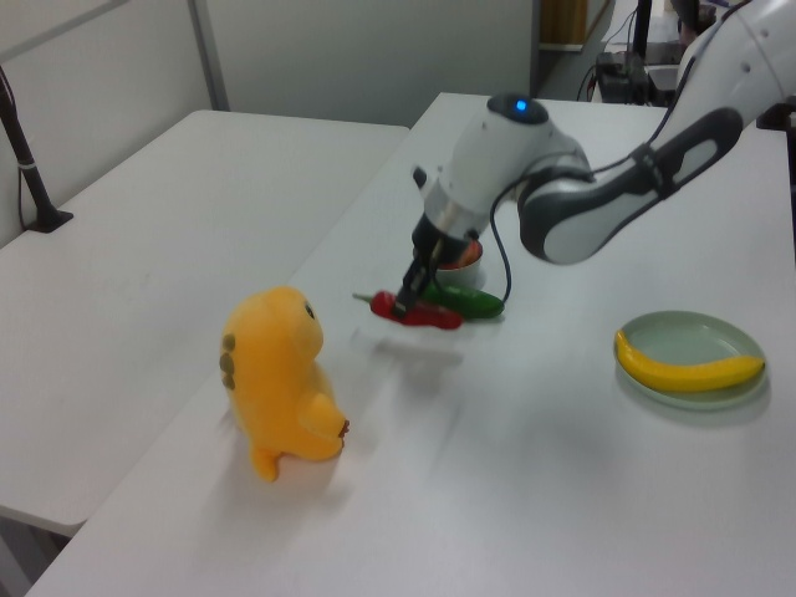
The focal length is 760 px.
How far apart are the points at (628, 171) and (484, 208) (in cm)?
17.8
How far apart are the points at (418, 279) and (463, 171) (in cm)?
17.0
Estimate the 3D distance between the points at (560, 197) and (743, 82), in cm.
21.8
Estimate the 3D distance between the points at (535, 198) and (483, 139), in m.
0.09
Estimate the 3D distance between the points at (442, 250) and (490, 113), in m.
0.19
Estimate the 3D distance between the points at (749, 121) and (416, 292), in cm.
43.6
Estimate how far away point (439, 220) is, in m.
0.94
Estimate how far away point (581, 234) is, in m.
0.84
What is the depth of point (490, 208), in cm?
92.4
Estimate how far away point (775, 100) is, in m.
0.82
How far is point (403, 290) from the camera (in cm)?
99.4
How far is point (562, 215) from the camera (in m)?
0.84
